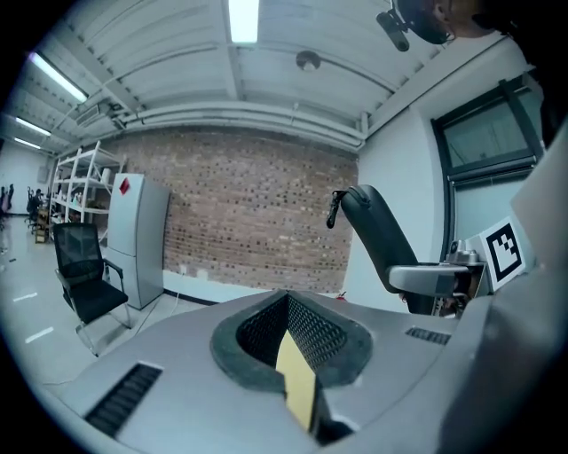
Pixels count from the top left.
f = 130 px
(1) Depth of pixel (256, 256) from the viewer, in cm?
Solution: Approximately 164.7 centimeters.
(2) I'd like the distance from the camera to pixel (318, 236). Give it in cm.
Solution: About 176.6 centimeters.
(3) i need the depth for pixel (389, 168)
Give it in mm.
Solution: I'd estimate 1247 millimeters.
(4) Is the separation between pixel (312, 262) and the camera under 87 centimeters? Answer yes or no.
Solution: no
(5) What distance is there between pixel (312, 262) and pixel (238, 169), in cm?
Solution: About 156.6 centimeters.
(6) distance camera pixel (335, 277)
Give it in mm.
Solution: 1810 millimeters or so.
